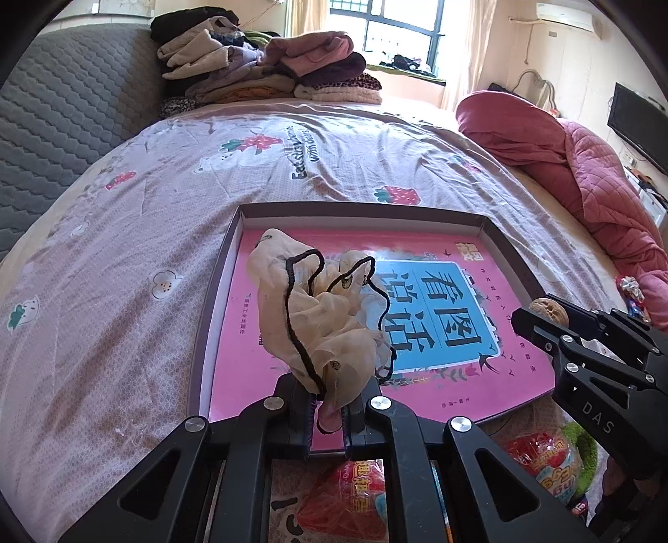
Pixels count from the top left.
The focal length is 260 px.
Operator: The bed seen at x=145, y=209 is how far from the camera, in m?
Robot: 0.272 m
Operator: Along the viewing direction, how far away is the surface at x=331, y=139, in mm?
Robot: 455 mm
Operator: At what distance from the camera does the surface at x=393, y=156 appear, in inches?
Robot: 17.1 in
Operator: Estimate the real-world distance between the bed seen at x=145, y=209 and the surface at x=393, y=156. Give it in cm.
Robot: 42.9 cm
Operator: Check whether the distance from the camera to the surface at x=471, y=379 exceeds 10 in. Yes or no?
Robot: no
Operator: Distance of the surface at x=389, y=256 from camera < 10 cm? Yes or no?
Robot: no
